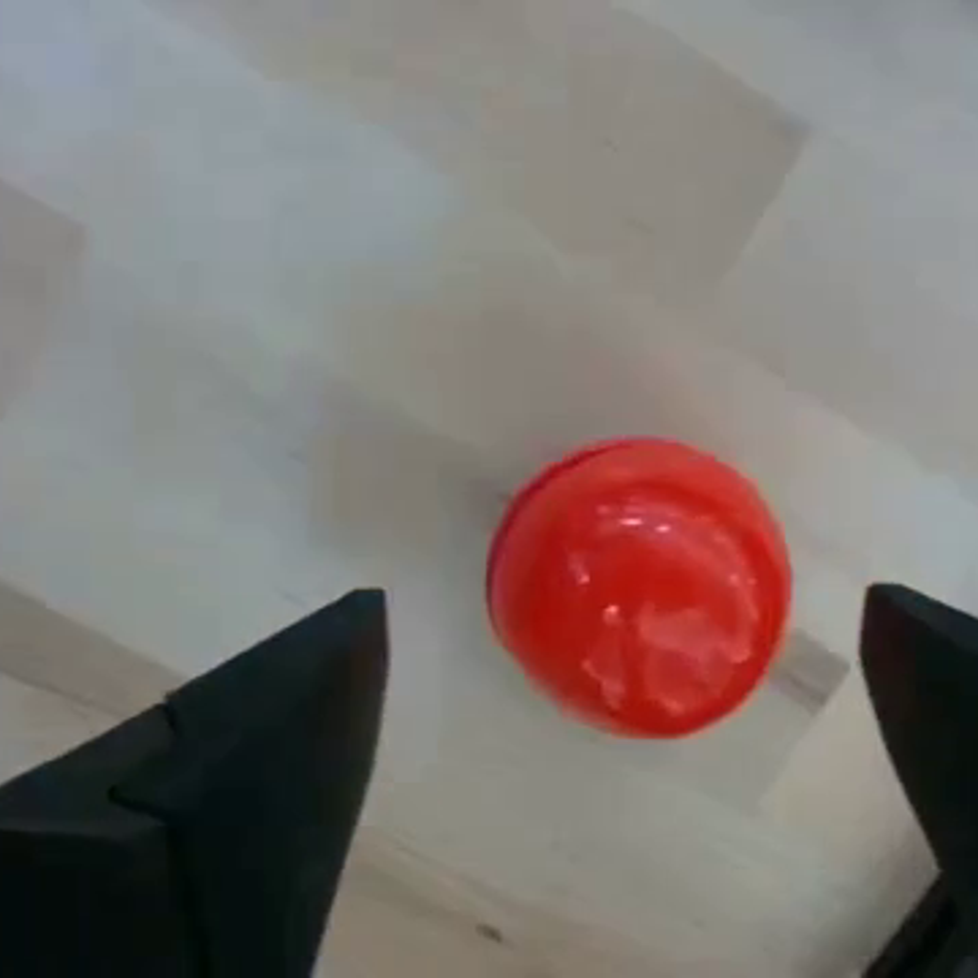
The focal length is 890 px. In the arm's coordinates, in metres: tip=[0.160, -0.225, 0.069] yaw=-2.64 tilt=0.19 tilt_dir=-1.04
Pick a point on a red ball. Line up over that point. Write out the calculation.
Red ball: at (637, 552)
Going straight down, the gripper lands at: (627, 555)
Error right in the picture ≈ 0.001 m
Error up in the picture ≈ 0.000 m
Picture right, in the arm's axes = (cos(yaw), sin(yaw)) = (cos(-2.64), sin(-2.64)) = (-0.877, -0.481)
Picture up, in the arm's axes = (-sin(yaw), cos(yaw)) = (0.481, -0.877)
Move = error right × picture right + error up × picture up = 0.001 × (-0.877, -0.481) + 0.000 × (0.481, -0.877) = (-0.001, 0.000) m
New position = tip + move = (0.160, -0.225) + (-0.001, 0.000) = (0.159, -0.225) m
Length of the move = √((-0.001)² + 0.000²) = 0.001 m
Lined up already (within 0.02 m)? 0.001 < 0.02, so yes
